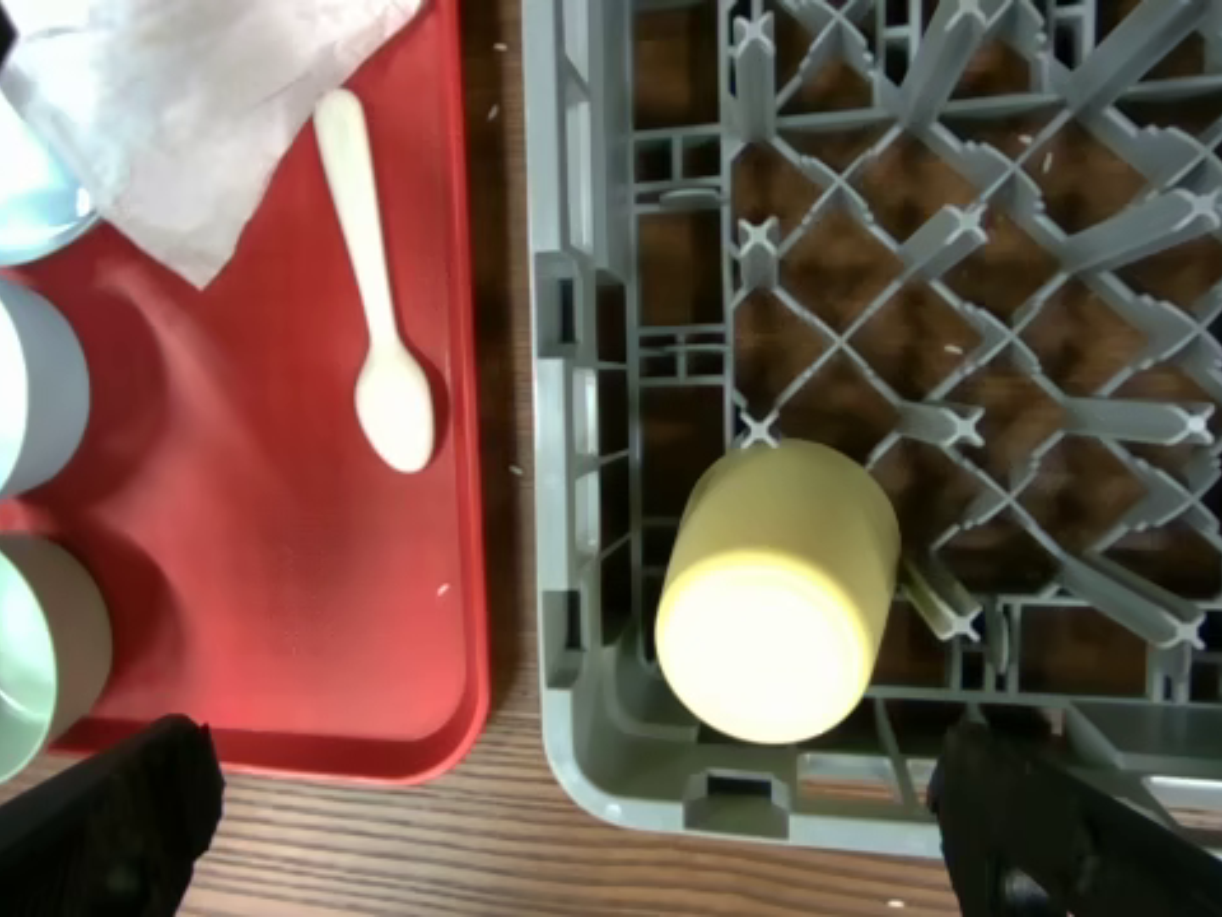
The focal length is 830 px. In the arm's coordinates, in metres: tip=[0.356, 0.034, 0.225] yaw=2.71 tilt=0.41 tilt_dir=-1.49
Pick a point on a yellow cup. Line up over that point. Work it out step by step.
Yellow cup: at (777, 589)
Where the gripper would land: (676, 545)
Offset right in the image ≈ 0.027 m
Offset up in the image ≈ -0.008 m
Image right, in the arm's axes = (cos(yaw), sin(yaw)) = (cos(2.71), sin(2.71)) = (-0.908, 0.418)
Image up, in the arm's axes = (-sin(yaw), cos(yaw)) = (-0.418, -0.908)
Move = offset right × image right + offset up × image up = 0.027 × (-0.908, 0.418) + (-0.008) × (-0.418, -0.908) = (-0.021, 0.019) m
New position = tip + move = (0.356, 0.034) + (-0.021, 0.019) = (0.335, 0.053) m
Distance to move = √((-0.021)² + 0.019²) = 0.028 m
Lined up before moving (within 0.02 m)? 0.028 ≥ 0.02, so no
